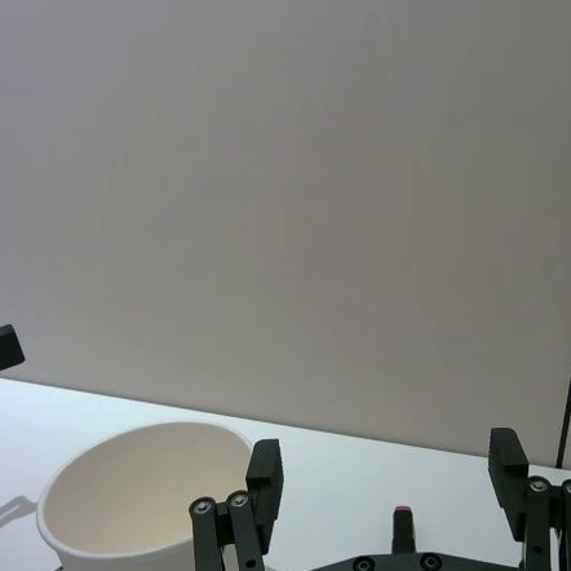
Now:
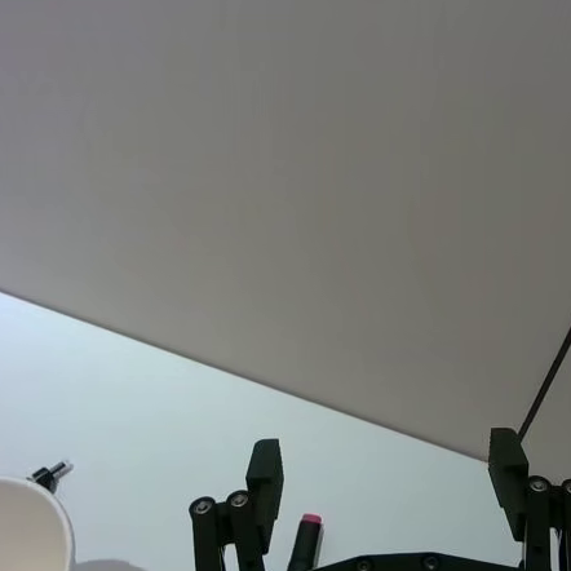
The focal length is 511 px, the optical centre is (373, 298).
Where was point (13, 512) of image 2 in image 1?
[186, 451]
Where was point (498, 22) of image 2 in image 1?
[488, 97]
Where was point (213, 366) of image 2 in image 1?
[283, 427]
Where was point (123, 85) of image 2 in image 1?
[233, 184]
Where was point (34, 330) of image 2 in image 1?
[121, 416]
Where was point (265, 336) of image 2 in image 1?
[333, 380]
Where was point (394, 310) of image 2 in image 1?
[443, 323]
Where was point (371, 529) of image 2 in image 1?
[453, 524]
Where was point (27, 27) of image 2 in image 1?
[167, 157]
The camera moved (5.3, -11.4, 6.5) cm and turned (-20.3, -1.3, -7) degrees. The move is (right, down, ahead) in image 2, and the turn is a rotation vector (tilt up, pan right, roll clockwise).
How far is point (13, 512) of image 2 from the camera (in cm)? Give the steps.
Match in image 1: (186, 451)
Lens distortion: small
Corrected for the turn = (186, 451) rotated by (20.3, 1.3, 7) degrees = (199, 243)
Shift in y = 243 - 512 = -269 px
Pixels from centre = 243 - 298 = -55 px
Depth = (focal length * move down - pixels from centre * move ahead) / shift = (511 * (-11.4) - (-55) * 6.5) / (-269) = (-5825.4 - (-357.5)) / (-269) = -5467.9 / (-269) = 20.3 cm
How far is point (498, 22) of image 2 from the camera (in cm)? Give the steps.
Match in image 1: (488, 97)
Lens distortion: small
Corrected for the turn = (488, 97) rotated by (20.3, 1.3, 7) degrees = (572, -138)
Shift in y = -138 - 22 = -160 px
Pixels from centre = -138 - 298 = -436 px
Depth = (focal length * move down - pixels from centre * move ahead) / shift = (511 * (-11.4) - (-436) * 6.5) / (-160) = (-5825.4 - (-2834)) / (-160) = -2991.4 / (-160) = 18.7 cm
